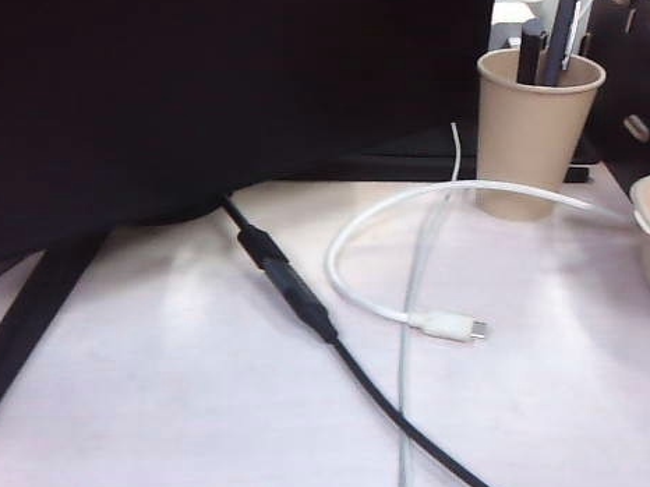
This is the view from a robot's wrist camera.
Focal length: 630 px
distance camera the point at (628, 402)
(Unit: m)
0.277m.
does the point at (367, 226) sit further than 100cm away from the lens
No.
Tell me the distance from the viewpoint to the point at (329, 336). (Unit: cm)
31.1cm.
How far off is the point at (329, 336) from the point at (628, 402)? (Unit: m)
0.142m.
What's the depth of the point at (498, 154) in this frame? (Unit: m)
0.393m.
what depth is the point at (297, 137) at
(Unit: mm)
362mm.
